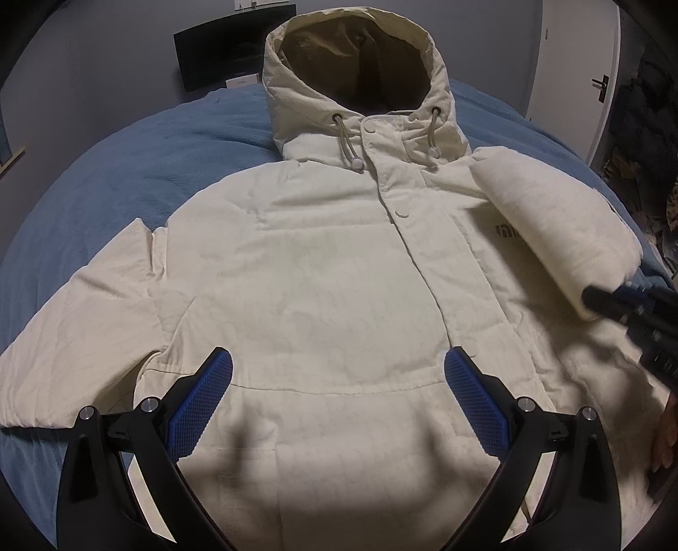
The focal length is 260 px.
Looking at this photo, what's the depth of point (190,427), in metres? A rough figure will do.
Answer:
Approximately 0.07 metres
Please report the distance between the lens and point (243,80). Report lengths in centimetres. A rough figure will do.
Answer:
Approximately 107 centimetres
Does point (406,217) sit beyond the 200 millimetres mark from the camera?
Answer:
Yes
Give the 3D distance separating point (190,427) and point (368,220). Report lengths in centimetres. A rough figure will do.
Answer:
Approximately 23 centimetres
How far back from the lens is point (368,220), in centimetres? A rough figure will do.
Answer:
Approximately 25 centimetres
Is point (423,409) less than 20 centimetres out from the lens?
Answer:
Yes
